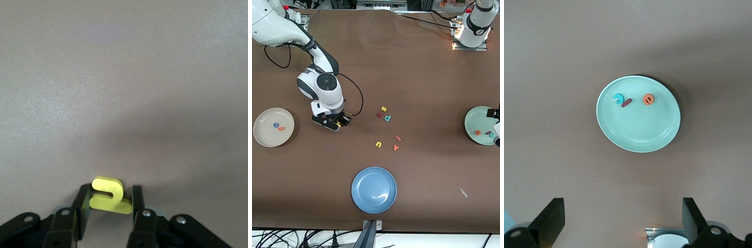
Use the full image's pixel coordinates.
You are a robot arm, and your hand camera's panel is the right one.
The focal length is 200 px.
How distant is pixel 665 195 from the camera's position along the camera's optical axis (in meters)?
0.603

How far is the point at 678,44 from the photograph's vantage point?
0.394 m

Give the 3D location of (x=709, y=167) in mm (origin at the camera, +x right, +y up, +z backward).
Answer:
(216, -115, -517)

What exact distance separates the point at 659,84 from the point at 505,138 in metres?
0.513

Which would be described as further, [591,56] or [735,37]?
[591,56]

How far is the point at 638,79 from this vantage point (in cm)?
43.3

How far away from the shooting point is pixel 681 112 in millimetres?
461

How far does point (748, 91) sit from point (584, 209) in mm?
639

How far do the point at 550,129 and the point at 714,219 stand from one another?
567 millimetres

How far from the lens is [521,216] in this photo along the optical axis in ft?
2.791

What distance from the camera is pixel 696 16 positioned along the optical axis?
36.4 cm

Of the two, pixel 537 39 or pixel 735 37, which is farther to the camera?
pixel 537 39

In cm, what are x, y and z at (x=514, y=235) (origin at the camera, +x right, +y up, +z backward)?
(-5.7, -5.7, -10.3)

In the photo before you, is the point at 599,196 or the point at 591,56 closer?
the point at 591,56

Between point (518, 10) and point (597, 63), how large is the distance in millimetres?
197

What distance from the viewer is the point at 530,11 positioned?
16.96 inches

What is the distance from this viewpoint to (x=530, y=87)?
523mm
